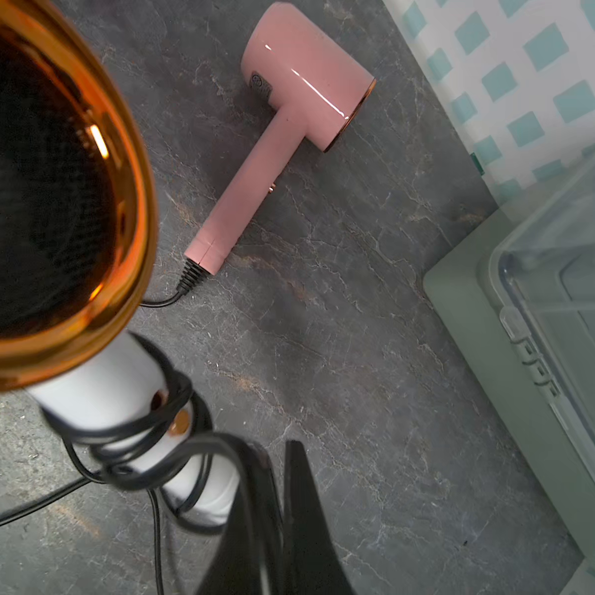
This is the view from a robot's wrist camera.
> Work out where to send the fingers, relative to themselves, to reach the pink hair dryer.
2.5 cm to the right; 11.6 cm up; 27.9 cm forward
